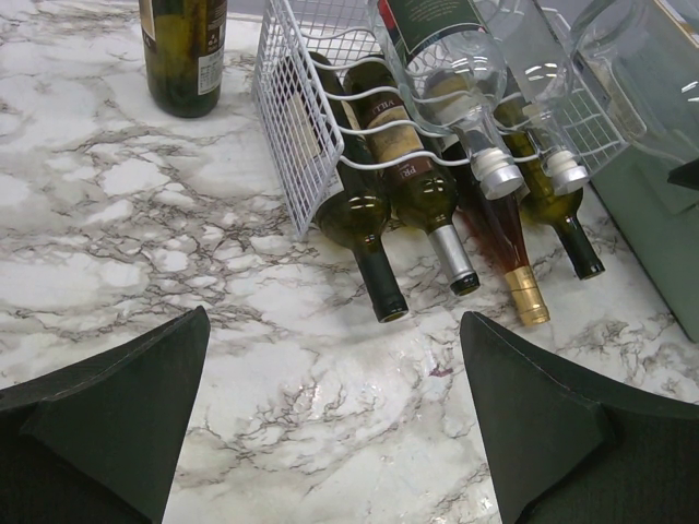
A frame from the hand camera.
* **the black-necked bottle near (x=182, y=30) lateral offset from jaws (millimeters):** left by 142
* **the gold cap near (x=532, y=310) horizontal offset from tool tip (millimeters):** right by 198
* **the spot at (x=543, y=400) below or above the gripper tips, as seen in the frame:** below
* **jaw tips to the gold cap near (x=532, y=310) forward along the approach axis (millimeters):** 175
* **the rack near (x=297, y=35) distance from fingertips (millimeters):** 290
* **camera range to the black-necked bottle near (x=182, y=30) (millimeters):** 370
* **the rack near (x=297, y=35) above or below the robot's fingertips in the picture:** above
